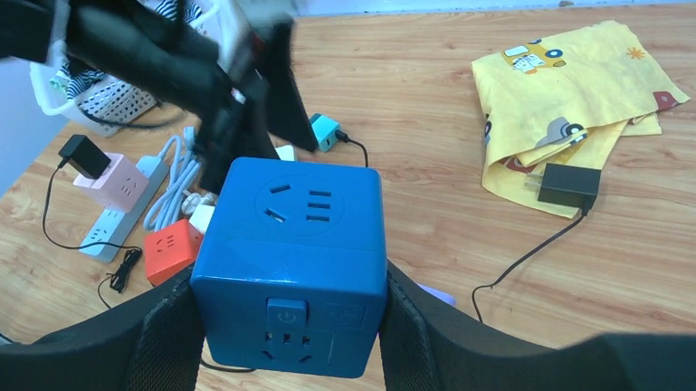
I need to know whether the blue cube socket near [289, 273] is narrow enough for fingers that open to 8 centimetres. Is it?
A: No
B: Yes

B

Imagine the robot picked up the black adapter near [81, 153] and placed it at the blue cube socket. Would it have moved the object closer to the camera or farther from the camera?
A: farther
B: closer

B

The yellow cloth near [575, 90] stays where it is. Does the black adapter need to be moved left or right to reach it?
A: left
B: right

B

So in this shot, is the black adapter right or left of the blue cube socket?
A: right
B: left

B

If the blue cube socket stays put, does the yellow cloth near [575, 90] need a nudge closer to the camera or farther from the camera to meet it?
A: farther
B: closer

B

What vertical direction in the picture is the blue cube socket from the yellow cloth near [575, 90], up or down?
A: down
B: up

A

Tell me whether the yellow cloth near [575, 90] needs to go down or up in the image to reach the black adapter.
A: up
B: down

B

